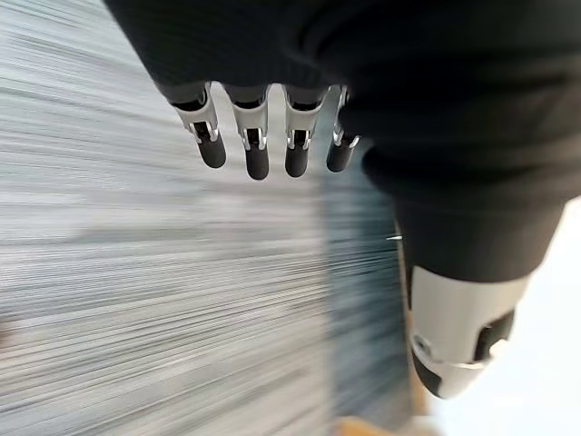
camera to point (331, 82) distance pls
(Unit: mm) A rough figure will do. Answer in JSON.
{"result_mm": 70}

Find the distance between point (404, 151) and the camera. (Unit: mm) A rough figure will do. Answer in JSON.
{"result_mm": 64}

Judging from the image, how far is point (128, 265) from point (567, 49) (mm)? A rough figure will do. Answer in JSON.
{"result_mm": 591}

